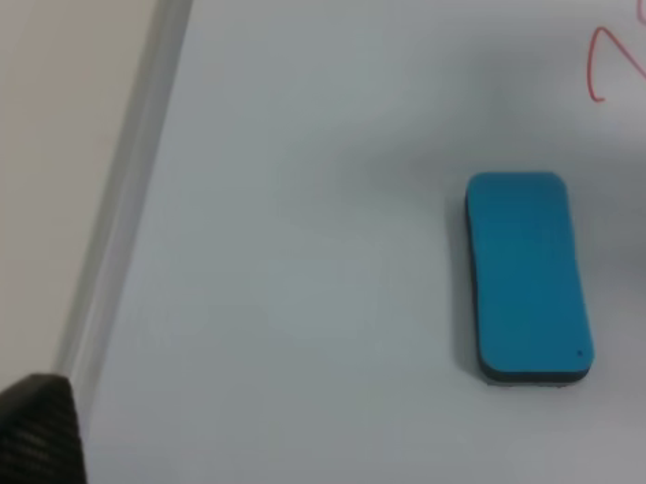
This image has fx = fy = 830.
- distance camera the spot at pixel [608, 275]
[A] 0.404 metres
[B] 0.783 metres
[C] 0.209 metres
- [A]
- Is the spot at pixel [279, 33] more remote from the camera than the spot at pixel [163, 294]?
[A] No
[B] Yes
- [B]
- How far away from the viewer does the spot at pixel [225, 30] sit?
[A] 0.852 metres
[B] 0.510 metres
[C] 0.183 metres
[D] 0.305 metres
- [B]
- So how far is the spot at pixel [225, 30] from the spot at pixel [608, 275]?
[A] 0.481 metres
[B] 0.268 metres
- [B]
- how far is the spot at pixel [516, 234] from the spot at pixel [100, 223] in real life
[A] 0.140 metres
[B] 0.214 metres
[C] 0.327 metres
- [B]
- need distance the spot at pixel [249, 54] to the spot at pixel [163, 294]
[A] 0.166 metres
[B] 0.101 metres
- [A]
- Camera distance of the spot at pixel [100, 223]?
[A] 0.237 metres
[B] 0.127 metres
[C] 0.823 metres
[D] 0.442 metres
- [D]
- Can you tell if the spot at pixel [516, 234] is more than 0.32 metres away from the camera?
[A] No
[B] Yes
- [B]
